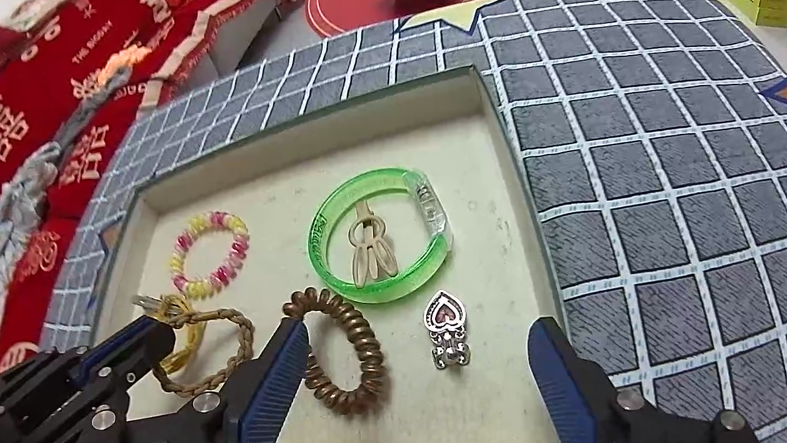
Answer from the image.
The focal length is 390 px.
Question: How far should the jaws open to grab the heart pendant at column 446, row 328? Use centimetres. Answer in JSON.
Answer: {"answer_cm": 1.7}

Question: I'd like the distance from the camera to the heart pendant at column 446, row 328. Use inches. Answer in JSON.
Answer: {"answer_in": 6.4}

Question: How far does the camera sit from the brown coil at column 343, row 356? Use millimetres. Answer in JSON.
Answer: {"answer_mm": 172}

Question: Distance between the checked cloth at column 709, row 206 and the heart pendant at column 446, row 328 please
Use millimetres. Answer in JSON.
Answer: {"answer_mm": 150}

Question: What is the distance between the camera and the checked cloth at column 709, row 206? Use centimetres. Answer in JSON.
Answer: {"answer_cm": 15.8}

